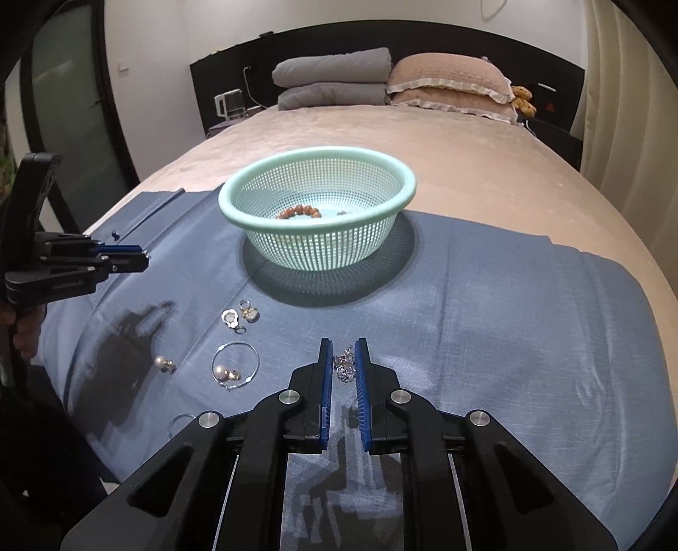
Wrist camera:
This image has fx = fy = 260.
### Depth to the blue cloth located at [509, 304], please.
8.4 inches

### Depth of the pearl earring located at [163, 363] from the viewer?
7.7 inches

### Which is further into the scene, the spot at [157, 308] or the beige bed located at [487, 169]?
the beige bed located at [487, 169]

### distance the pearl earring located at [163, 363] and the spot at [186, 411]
2.2 inches

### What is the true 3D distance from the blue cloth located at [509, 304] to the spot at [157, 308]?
14.7 inches

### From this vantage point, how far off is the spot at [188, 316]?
9.3 inches

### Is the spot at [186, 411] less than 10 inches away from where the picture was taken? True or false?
true

